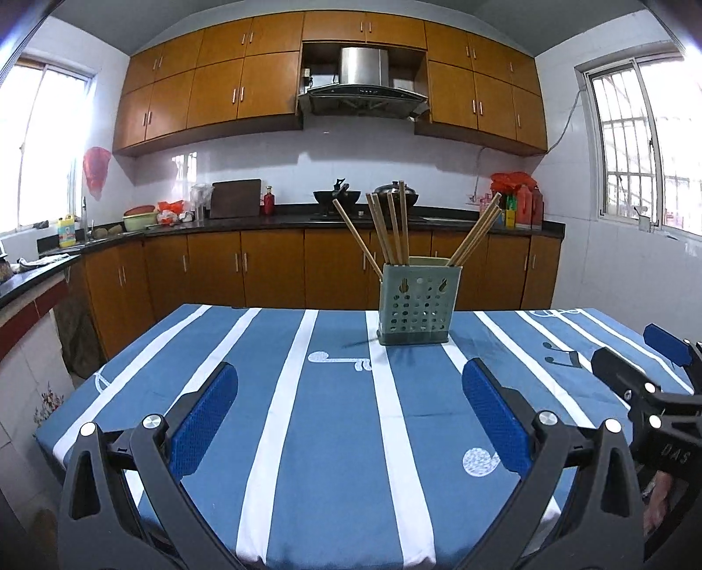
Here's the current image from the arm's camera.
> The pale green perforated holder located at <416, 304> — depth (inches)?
About 17.5 in from the camera.
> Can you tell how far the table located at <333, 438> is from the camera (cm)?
Roughly 25.6 cm from the viewpoint.
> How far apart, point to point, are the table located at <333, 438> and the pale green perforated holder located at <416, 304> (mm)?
Around 264 mm.
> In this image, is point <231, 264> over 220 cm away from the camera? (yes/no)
no
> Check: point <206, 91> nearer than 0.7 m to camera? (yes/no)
no
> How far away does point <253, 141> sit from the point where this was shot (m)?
The depth is 1.842 m.
